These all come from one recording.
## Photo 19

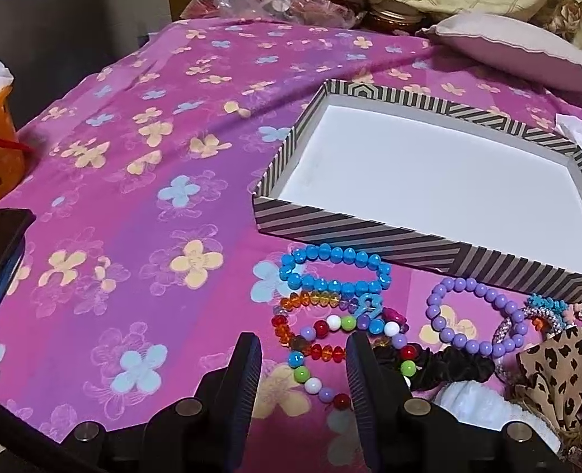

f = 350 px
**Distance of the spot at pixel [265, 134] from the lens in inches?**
14

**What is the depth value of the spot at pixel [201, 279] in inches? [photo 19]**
9

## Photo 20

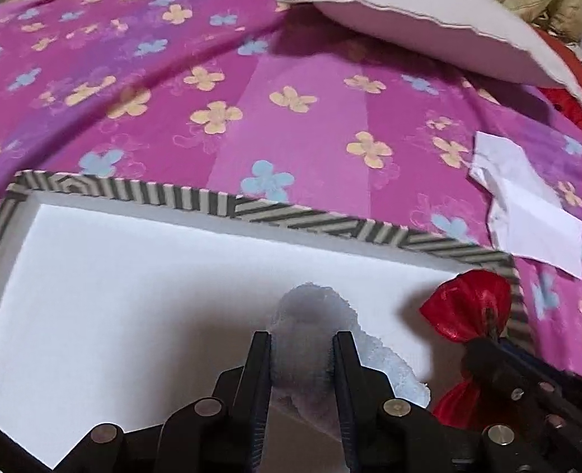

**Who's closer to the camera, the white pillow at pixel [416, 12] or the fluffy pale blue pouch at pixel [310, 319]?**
fluffy pale blue pouch

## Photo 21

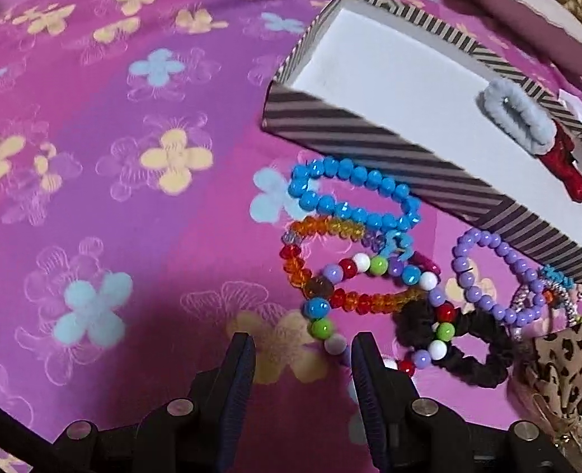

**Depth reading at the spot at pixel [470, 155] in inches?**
9

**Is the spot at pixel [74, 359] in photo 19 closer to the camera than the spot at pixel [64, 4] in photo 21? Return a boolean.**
true

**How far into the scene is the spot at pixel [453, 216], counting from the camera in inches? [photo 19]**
11

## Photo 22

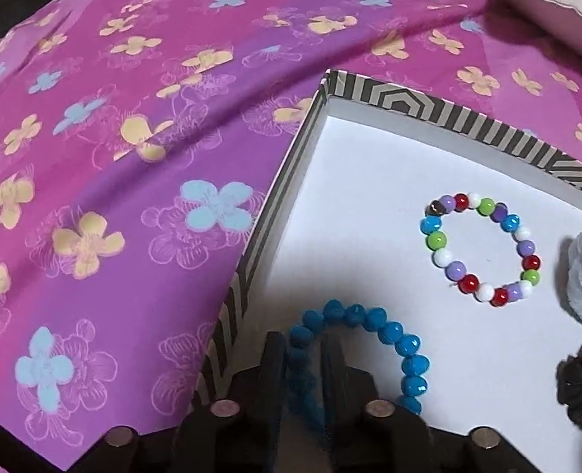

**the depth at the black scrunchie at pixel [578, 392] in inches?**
5

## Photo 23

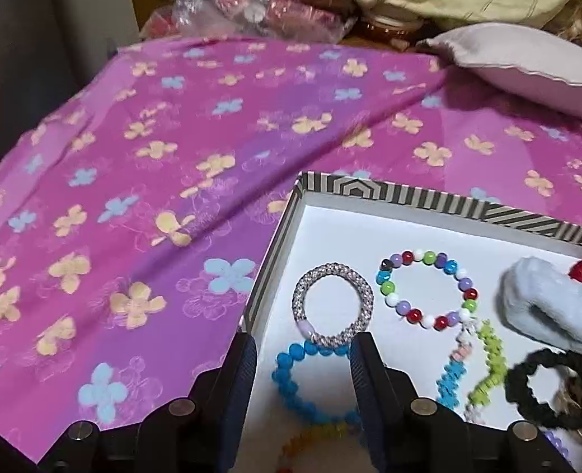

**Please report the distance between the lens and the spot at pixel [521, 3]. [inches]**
20

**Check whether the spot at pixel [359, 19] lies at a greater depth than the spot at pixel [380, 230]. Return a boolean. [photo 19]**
true

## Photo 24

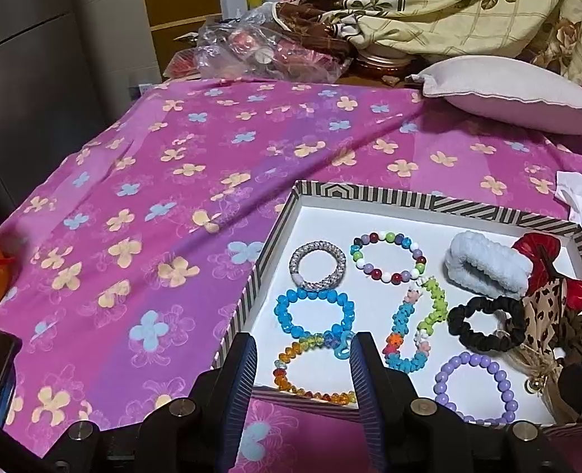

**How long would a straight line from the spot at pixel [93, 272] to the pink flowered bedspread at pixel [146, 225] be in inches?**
3

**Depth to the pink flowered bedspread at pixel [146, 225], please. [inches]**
15

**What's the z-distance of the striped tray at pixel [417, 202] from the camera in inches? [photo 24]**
14

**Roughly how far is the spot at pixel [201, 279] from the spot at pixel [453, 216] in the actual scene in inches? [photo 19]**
8

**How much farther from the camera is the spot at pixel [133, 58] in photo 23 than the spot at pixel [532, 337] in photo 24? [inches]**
12

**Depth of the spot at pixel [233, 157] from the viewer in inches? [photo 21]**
7

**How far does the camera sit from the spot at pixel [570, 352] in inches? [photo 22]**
5

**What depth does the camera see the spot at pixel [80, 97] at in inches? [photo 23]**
20

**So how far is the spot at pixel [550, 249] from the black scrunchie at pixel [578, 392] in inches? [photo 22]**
3

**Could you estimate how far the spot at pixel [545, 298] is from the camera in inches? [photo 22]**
6

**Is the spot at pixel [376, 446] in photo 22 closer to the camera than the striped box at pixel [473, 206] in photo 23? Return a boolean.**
true

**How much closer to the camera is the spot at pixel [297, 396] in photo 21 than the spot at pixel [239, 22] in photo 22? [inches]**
5

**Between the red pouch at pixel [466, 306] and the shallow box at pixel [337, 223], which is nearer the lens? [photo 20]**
red pouch

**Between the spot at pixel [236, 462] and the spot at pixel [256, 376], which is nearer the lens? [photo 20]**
spot at pixel [236, 462]

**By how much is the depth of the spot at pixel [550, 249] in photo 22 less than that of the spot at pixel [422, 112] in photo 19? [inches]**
8

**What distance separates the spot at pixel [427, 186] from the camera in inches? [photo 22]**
7

